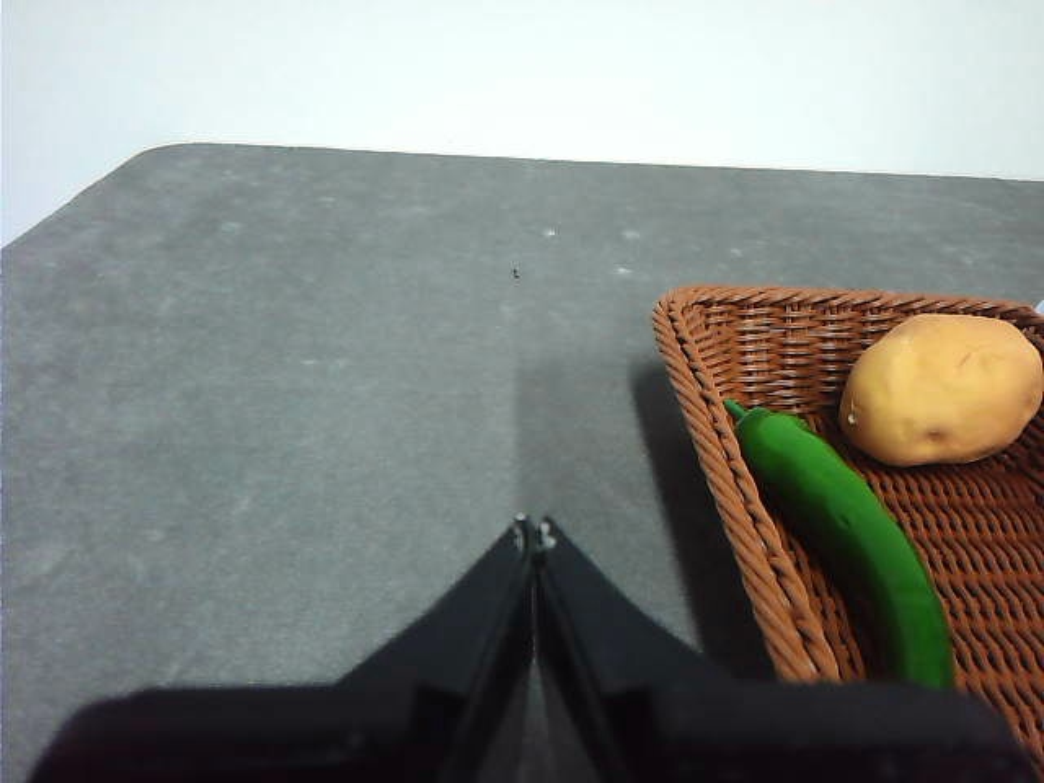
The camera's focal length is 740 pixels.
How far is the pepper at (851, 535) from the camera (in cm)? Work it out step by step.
True size ≈ 2.9 cm
Opposite edges: (819, 557), (889, 512)
Apparent size = √((889 - 819)² + (557 - 512)²) = 83 px
Depth = focal length · true size / apparent size = 740 · 2.9 / 83 = 25.9 cm
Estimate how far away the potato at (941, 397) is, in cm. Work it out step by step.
True size ≈ 6.3 cm
Opposite edges: (941, 315), (941, 462)
Apparent size = 462 - 315 = 147 px
Depth = focal length · true size / apparent size = 740 · 6.3 / 147 = 31.7 cm
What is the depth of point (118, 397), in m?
0.358
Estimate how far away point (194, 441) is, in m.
0.334
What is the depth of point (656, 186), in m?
0.683
